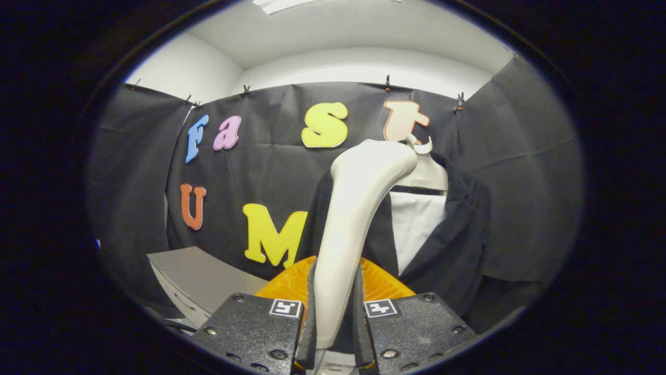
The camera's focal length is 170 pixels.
Next, the distance between the white shirt at 417,223 and point 366,102. Tell me briefly.
Answer: I get 603 mm.
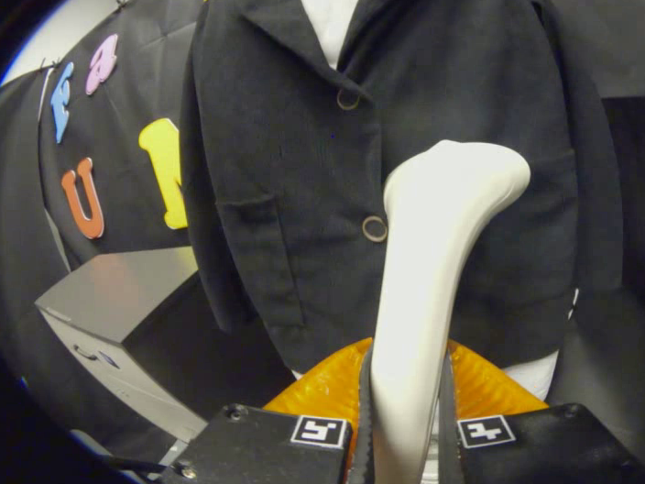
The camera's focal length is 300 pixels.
Next, the distance between point 462,308 and point 257,187. Tell me briefly.
Answer: I get 228 mm.
